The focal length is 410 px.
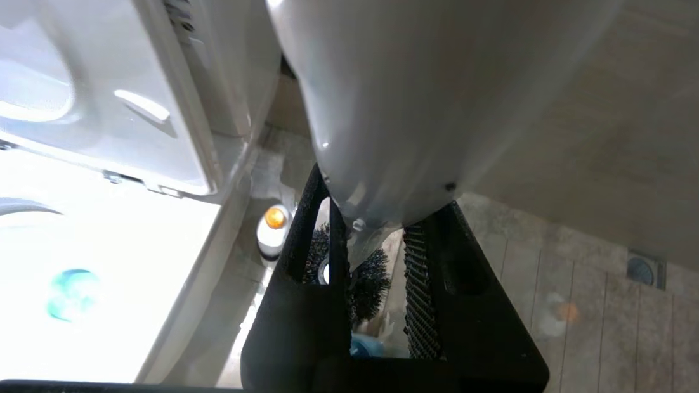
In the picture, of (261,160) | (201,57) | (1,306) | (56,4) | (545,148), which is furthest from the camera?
(261,160)

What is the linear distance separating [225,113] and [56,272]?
0.436 m

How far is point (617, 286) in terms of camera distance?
3.268ft

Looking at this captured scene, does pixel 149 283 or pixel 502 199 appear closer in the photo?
pixel 149 283

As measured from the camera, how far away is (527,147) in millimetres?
750

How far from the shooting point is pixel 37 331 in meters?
0.589

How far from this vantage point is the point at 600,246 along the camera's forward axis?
1.025m

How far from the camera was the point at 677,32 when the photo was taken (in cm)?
45.8

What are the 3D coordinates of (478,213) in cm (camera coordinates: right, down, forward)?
(30.4, 3.8, 99.8)

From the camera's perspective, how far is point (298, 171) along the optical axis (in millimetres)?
1003

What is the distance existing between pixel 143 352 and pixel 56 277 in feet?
0.918

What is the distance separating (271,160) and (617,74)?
71.8 cm

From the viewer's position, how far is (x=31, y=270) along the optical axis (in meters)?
0.585

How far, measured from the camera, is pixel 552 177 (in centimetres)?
82.1

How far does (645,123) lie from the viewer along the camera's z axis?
60.1cm

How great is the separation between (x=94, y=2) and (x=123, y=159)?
22.2cm

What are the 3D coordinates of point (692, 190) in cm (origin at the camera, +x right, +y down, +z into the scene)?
(58.5, -1.0, 72.4)

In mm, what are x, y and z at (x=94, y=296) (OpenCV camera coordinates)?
(-404, 158, 636)

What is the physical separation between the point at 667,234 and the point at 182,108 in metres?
1.003

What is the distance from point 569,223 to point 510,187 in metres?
0.205

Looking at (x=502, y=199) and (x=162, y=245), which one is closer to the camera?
(x=162, y=245)

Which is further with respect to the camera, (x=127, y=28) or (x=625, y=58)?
(x=625, y=58)

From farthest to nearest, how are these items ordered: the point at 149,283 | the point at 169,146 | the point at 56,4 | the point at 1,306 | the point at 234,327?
the point at 234,327 > the point at 1,306 > the point at 149,283 > the point at 169,146 > the point at 56,4
